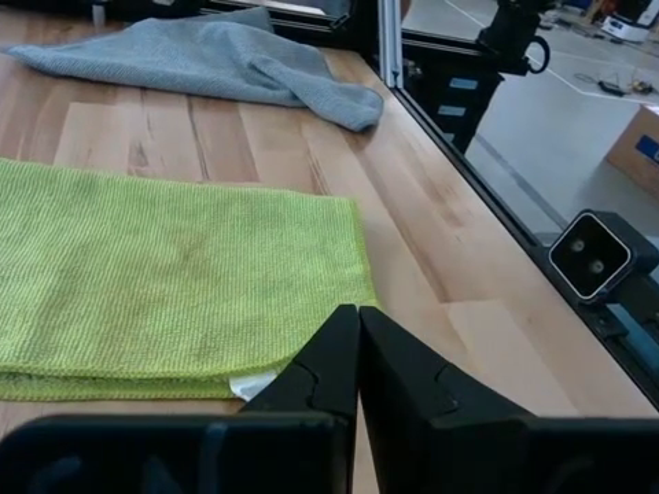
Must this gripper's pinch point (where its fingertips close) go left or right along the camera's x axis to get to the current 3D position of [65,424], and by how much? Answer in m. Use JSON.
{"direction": "left", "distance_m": 0.029}

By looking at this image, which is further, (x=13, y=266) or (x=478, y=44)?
(x=478, y=44)

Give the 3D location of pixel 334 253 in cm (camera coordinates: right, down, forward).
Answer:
(0.3, 0.4, 27.7)

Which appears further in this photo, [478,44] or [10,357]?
[478,44]

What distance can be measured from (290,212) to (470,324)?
13.4 cm

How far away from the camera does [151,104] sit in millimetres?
370

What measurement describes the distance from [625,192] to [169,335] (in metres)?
2.805

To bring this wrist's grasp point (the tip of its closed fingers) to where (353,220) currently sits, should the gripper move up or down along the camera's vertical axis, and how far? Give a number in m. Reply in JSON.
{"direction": "up", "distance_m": 0.038}

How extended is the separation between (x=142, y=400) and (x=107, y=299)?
59mm

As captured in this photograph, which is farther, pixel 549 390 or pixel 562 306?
pixel 562 306

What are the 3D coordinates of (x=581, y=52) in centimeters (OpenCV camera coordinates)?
(263.3, -203.3, 466.0)

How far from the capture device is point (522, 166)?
240.1 centimetres

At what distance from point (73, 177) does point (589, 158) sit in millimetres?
3004

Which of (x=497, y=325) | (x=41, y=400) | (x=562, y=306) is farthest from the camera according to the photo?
(x=562, y=306)

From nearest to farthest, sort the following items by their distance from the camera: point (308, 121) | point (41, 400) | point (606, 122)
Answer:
1. point (41, 400)
2. point (308, 121)
3. point (606, 122)

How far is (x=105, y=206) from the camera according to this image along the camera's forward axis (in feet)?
0.864

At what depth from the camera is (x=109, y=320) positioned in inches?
8.11

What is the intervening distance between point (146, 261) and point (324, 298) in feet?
0.324

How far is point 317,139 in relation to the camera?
38.8 centimetres

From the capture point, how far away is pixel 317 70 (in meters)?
0.467

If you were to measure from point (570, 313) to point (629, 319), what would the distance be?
0.038m

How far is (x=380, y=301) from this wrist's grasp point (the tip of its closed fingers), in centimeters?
14.8

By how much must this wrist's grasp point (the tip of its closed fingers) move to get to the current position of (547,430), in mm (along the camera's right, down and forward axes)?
(8, -6, -75)

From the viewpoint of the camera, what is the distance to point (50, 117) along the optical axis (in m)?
0.321

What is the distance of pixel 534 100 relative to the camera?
327.6 cm

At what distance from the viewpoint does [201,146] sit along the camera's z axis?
337mm

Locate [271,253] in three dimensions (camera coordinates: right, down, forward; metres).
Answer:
(-0.035, 0.004, 0.265)
